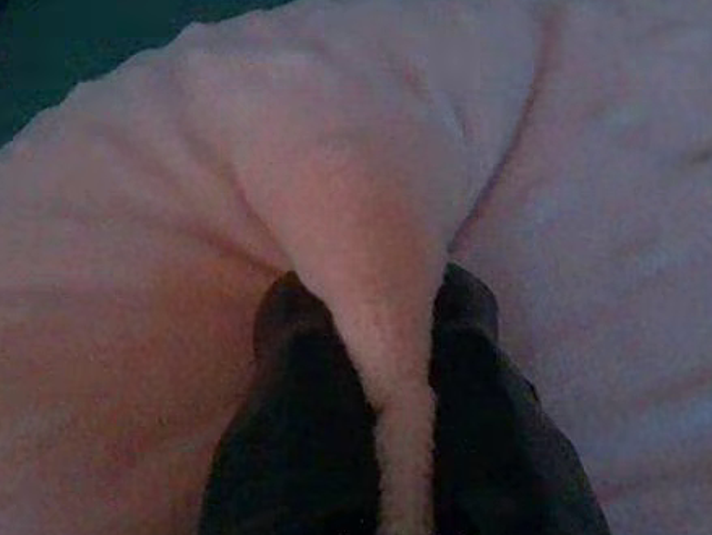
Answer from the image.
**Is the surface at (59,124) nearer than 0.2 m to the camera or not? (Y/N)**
Y

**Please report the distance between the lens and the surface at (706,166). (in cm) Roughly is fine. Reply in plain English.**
The range from the camera to the surface at (706,166) is 11 cm.

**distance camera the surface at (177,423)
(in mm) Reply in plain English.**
Along the camera's viewing axis, the surface at (177,423) is 89 mm out.

